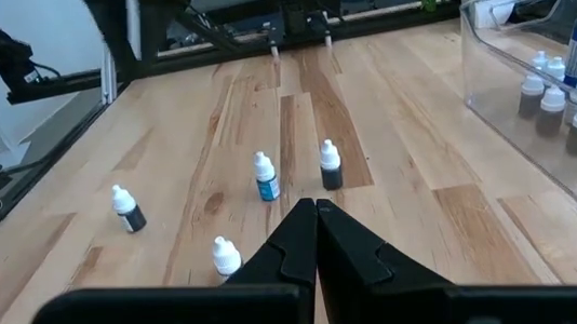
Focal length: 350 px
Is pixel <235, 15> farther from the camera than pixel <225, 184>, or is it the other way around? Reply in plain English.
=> Pixel <235, 15> is farther.
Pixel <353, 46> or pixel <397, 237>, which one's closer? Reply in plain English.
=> Pixel <397, 237> is closer.
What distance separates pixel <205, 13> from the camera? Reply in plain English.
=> The depth is 93 cm.
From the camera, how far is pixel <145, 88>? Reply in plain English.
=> Somewhere near 68 cm.
